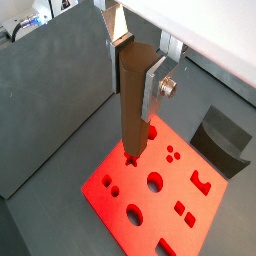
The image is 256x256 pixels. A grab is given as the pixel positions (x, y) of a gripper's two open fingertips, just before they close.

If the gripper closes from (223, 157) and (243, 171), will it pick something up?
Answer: No

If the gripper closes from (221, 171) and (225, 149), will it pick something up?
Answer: Yes

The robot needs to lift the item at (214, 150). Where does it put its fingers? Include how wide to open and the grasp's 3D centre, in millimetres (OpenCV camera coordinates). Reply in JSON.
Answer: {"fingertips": [[230, 152], [236, 176]], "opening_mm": 46, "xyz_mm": [259, 63, 370]}

